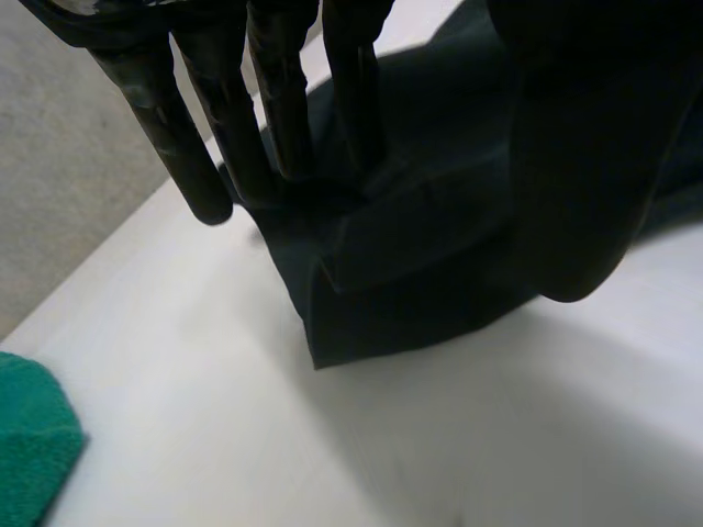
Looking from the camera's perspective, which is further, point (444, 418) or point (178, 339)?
point (178, 339)

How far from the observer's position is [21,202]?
526 millimetres

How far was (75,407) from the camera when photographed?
0.295 meters

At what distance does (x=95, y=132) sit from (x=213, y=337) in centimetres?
43.2

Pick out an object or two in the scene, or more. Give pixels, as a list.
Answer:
- garment (416, 251)

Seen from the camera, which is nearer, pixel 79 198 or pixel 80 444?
pixel 80 444

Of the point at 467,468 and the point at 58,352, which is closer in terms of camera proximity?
the point at 467,468

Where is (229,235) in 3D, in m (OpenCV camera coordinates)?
(-0.101, -0.026, 0.353)

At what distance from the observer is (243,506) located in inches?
6.66

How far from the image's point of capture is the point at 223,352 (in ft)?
0.808

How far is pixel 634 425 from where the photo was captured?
0.122 meters

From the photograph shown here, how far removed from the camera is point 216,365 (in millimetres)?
242

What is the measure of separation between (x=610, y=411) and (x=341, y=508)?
0.092 metres

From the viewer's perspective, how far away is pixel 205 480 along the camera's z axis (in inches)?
7.46

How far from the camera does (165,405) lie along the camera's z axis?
242 millimetres

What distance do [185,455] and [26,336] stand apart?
0.416 meters

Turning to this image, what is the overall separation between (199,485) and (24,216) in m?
0.508

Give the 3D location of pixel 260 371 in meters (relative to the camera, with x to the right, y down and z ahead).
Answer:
(-0.047, 0.053, 0.219)
